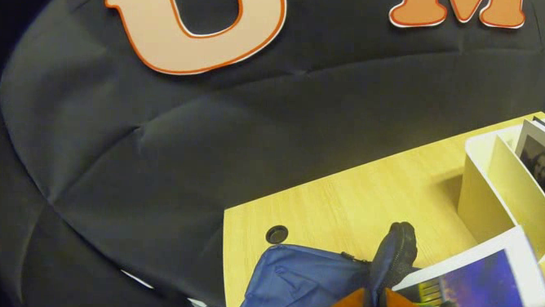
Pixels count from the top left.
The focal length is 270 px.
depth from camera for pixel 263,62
460 mm, roughly.

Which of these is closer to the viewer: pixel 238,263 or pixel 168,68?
Pixel 168,68 is closest.

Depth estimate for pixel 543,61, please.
The camera is 377 mm from pixel 543,61.

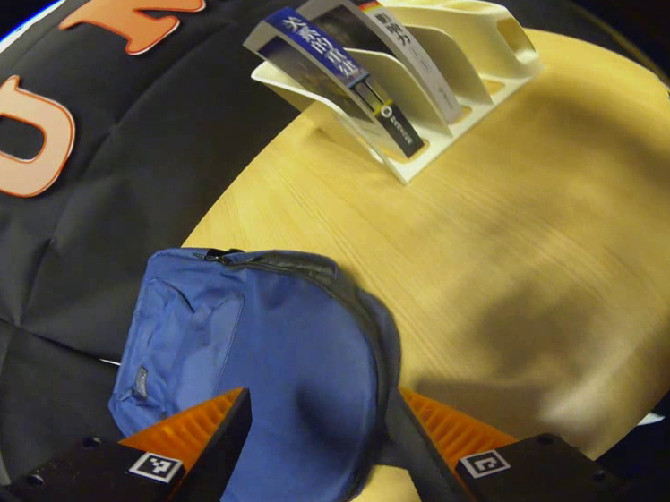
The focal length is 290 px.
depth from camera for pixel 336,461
151 mm, roughly.

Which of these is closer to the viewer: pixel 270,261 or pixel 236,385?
Pixel 236,385 is closest.

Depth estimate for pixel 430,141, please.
The camera is 304 mm from pixel 430,141.

